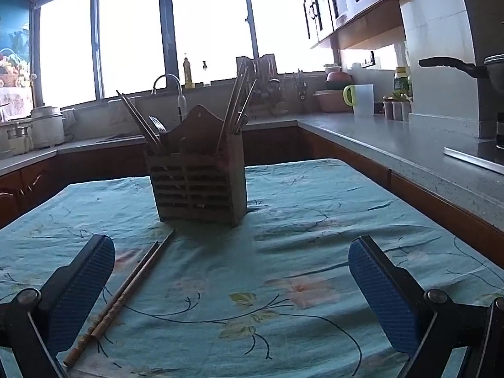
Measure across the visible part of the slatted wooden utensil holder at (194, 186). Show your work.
True size ≈ 15.5 cm
Edge pixels: (152, 188), (244, 178)
Size in the image = √((244 − 152)² + (188 − 178)²) = 93 px
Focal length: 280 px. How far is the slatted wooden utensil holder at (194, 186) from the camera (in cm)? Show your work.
Distance = focal length × true size / size in the image = 280 × 15.5 / 93 = 46.7 cm
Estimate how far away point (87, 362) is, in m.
0.161
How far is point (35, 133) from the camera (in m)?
1.684
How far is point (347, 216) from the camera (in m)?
0.387
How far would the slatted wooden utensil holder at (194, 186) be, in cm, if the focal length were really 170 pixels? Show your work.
Distance = focal length × true size / size in the image = 170 × 15.5 / 93 = 28.3 cm
